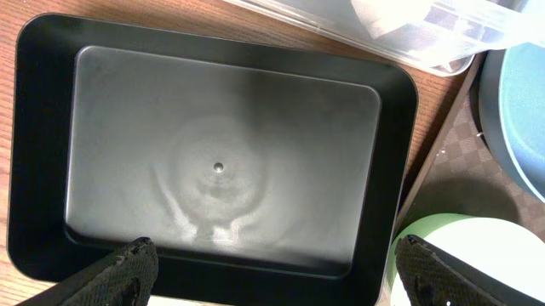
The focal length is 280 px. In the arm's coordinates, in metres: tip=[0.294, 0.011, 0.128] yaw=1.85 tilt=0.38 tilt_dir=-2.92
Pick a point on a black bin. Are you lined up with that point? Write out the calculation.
Black bin: pixel (51, 153)
Spot straight below the gripper: (269, 181)
Error right in the picture ~ -0.169 m
Error up in the picture ~ 0.023 m
Picture right, in the arm's axes = (cos(yaw), sin(yaw)) = (cos(1.85), sin(1.85)) = (-0.276, 0.961)
Picture up, in the arm's axes = (-sin(yaw), cos(yaw)) = (-0.961, -0.276)
Move = error right * picture right + error up * picture up = -0.169 * (-0.276, 0.961) + 0.023 * (-0.961, -0.276) = (0.025, -0.169) m
New position = tip + move = (0.294, 0.011) + (0.025, -0.169) = (0.319, -0.158) m
Length of the move = sqrt(0.025**2 + (-0.169)**2) = 0.171 m
Lined up (within 0.02 m)? 0.171 >= 0.02, so no
